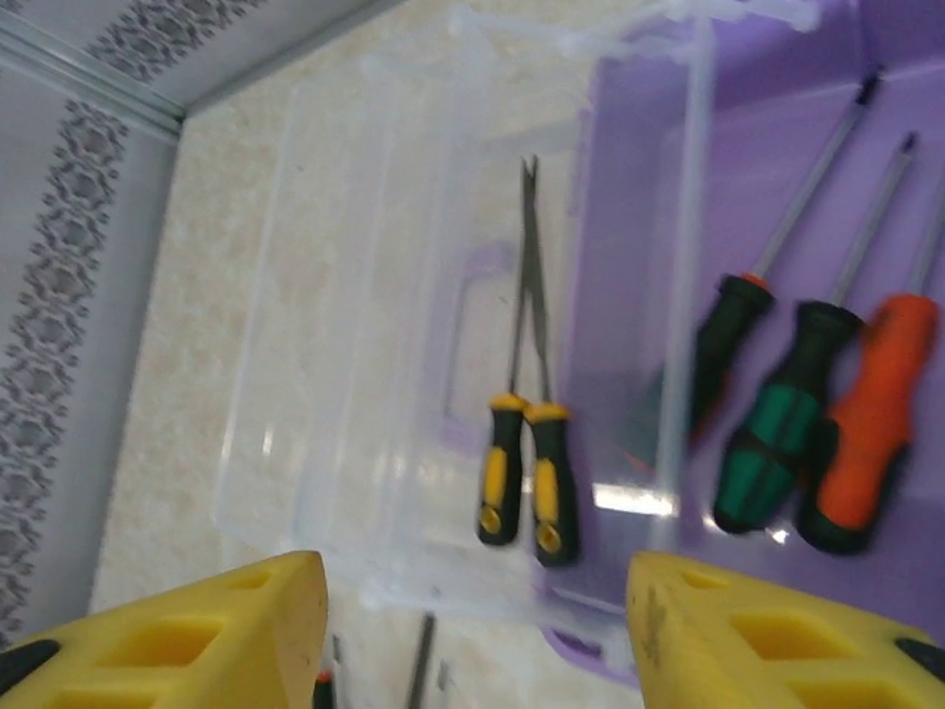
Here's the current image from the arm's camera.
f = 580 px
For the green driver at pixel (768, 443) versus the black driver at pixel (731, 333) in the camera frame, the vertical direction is down.
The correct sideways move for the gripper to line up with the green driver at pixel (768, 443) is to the right.
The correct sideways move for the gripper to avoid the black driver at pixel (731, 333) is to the left.
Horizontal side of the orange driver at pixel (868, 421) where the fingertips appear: left
